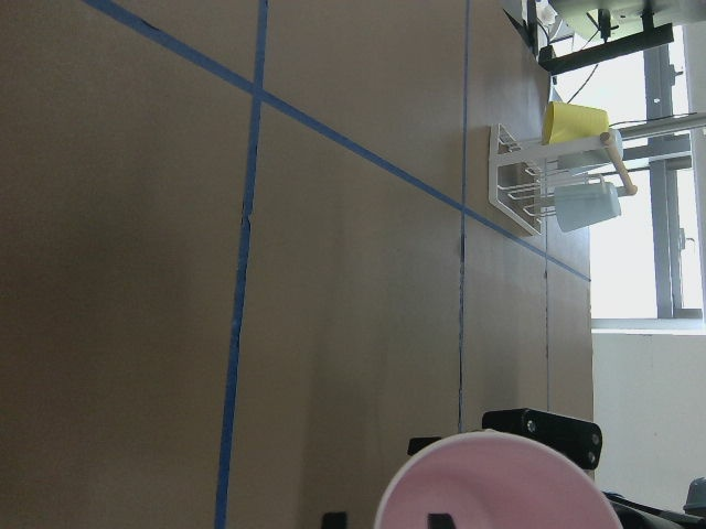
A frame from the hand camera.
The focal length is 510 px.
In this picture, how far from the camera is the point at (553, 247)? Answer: The camera is 108.4 centimetres from the point at (553, 247).
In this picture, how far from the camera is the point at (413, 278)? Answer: The camera is 60.0 centimetres from the point at (413, 278).
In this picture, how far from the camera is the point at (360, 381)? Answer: The camera is 50.4 centimetres from the point at (360, 381).
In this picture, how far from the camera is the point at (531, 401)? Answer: The camera is 91.9 centimetres from the point at (531, 401).
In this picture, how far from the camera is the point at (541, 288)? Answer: The camera is 100.4 centimetres from the point at (541, 288).
